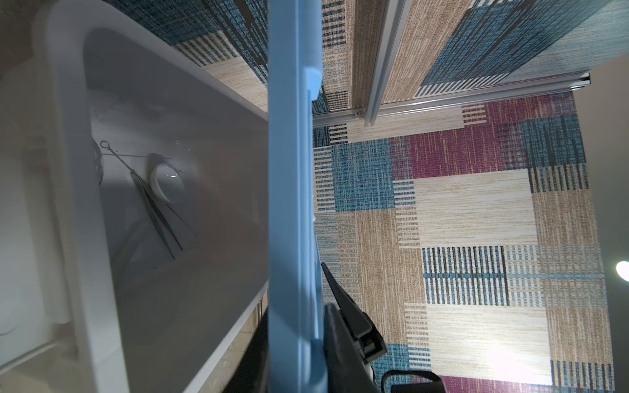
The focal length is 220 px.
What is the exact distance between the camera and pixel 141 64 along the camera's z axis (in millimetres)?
150

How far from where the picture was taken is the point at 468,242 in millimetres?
656

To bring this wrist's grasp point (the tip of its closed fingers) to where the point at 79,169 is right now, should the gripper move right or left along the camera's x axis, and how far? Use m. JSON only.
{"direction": "left", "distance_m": 0.103}

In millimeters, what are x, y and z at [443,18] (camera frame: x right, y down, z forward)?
(240, -271, 371)

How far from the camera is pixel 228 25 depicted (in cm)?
36.4

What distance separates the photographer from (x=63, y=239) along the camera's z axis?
10.1 centimetres

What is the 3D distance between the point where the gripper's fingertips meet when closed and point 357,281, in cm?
70.2

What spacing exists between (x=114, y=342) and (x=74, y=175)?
8.1cm

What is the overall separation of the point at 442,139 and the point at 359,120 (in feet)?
0.862

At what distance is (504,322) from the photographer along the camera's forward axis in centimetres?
62.9

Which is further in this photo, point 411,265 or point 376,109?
point 411,265

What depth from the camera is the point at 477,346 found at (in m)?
0.643

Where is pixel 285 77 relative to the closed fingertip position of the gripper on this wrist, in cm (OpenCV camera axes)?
(-0.4, -8.3, -2.7)

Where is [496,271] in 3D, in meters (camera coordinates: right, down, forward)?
(0.565, 0.221, 0.637)

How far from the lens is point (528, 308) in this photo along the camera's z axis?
0.617 metres

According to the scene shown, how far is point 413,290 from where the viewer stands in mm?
688

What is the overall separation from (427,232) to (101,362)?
0.757m

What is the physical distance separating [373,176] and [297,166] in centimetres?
70.7

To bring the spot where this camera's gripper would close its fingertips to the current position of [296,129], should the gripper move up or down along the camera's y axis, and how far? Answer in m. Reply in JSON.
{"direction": "up", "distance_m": 0.067}

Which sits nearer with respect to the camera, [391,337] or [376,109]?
[376,109]

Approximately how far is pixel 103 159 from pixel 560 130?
1034 mm

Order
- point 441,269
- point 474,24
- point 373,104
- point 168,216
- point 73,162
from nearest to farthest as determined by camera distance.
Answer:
point 73,162, point 168,216, point 474,24, point 373,104, point 441,269

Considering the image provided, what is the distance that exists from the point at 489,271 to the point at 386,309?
1.036 ft

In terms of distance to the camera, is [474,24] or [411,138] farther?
[411,138]

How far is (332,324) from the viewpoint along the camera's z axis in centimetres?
7.7

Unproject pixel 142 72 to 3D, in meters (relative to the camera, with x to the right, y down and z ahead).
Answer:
(-0.115, -0.080, 0.160)

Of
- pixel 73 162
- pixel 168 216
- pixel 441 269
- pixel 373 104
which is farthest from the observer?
pixel 441 269
